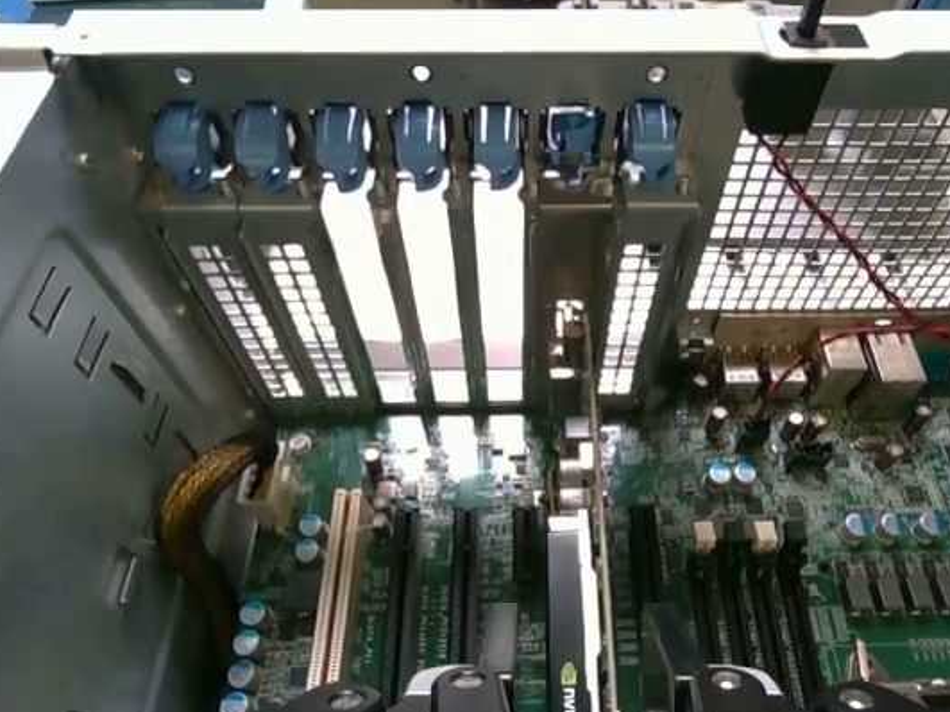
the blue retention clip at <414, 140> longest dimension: 23 mm
